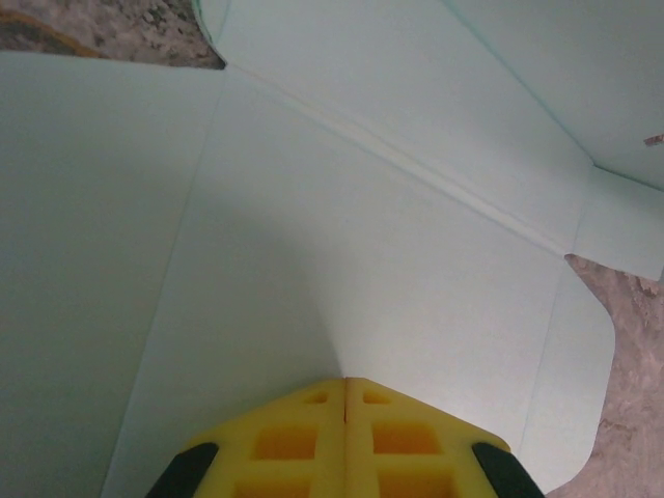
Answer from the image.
depth to the spot at pixel (x=67, y=27) = 2.4 inches
depth to the spot at pixel (x=149, y=103) = 2.7 inches
depth to the spot at pixel (x=190, y=293) = 2.9 inches
depth to the spot at pixel (x=283, y=45) = 3.2 inches
depth to the spot at pixel (x=61, y=95) = 2.4 inches
depth to the spot at pixel (x=259, y=192) = 3.2 inches
camera-to-spot at pixel (x=506, y=51) distance = 4.4 inches
